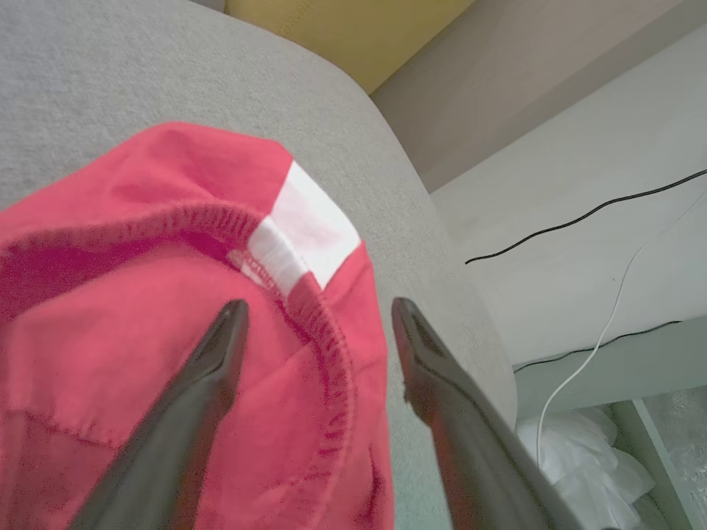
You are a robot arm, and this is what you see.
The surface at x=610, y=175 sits 80 cm from the camera.
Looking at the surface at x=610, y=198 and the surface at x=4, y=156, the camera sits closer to the surface at x=4, y=156.
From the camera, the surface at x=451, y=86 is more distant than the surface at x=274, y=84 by 36 cm.
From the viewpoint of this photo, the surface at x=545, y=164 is 83 cm away.
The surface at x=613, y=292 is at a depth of 84 cm.
